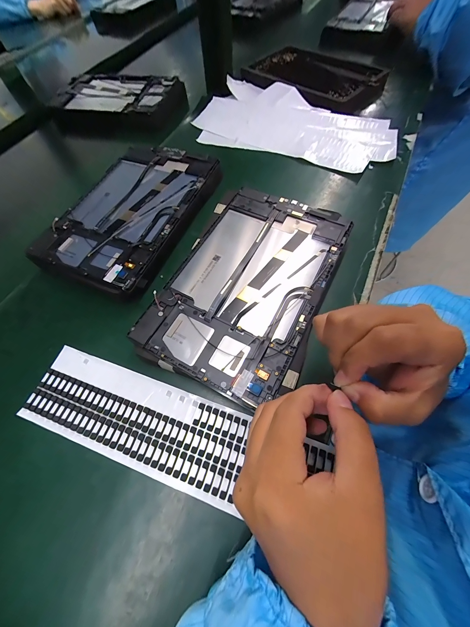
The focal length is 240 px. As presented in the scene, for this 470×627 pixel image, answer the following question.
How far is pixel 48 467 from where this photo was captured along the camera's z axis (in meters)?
0.210

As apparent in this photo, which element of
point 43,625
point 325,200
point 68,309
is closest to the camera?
point 43,625

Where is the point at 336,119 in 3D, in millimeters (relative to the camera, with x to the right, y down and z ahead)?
(170, -327, 410)

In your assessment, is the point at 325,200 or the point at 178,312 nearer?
the point at 178,312

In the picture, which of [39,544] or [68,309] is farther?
[68,309]

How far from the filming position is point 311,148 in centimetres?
38.6

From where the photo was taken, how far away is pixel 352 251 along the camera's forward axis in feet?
0.985

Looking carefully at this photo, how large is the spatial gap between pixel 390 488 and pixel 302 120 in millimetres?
531

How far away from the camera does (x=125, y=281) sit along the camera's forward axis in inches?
10.38

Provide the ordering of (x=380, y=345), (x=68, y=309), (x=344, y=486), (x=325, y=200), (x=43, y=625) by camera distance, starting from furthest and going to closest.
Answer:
(x=325, y=200)
(x=68, y=309)
(x=43, y=625)
(x=380, y=345)
(x=344, y=486)

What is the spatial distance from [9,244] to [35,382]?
70.9cm

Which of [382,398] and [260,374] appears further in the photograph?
[260,374]

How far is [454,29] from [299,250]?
0.577 m

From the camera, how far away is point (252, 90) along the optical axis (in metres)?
0.475

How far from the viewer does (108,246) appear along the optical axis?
289 millimetres

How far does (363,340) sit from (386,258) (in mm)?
1170

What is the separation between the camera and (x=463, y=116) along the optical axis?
1.711 ft

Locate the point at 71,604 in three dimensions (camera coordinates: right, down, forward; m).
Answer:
(-0.117, 0.207, 0.174)

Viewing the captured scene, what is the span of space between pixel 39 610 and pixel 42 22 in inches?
54.52

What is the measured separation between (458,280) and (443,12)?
1.248 m

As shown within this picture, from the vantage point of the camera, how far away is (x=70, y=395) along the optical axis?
9.41 inches

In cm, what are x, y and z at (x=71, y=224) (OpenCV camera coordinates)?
(-20.7, -11.3, 31.0)

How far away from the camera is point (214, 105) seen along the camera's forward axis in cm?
45.0
